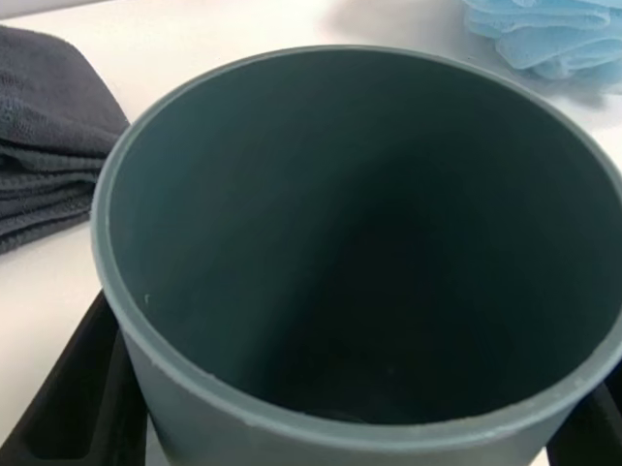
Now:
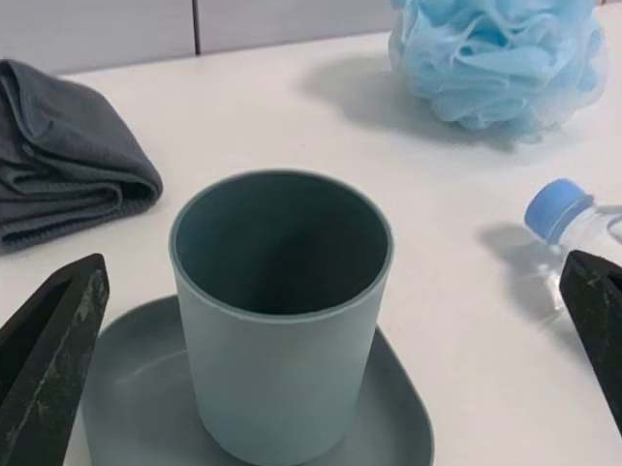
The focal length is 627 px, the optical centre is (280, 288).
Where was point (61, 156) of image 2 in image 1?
[16, 143]
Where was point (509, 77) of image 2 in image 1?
[610, 10]
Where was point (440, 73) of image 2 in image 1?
[516, 5]
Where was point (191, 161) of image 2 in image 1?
hidden
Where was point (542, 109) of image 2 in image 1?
out of view
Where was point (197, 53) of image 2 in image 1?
out of view
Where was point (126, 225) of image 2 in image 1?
hidden
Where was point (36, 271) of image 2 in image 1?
out of view
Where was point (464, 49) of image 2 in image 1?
out of view
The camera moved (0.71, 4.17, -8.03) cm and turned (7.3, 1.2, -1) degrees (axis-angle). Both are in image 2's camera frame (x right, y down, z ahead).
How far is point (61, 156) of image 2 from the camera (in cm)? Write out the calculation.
Match in image 1: (16, 143)
Lens distortion: small
Corrected for the turn = (16, 143) rotated by (-7.3, -1.2, 1) degrees = (8, 220)
Disparity in y = 220 − 156 = 64 px
Pixels from centre = 220 − 288 = -68 px
Depth = (focal length × move down − pixels from centre × move ahead) ÷ disparity = (627 × 4.17 − (-68) × (-8.03)) ÷ 64 = (2614.59 − 546.04) ÷ 64 = 2068.55 ÷ 64 = 32.3 cm
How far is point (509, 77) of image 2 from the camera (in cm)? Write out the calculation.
Match in image 1: (610, 10)
Lens distortion: small
Corrected for the turn = (610, 10) rotated by (-7.3, -1.2, 1) degrees = (583, 109)
Disparity in x = 583 − 509 = 74 px
Pixels from centre = 583 − 280 = 303 px
Depth = (focal length × move right − pixels from centre × move ahead) ÷ disparity = (627 × 0.71 − 303 × (-8.03)) ÷ 74 = (445.17 − (-2433.09)) ÷ 74 = 2878.26 ÷ 74 = 38.9 cm
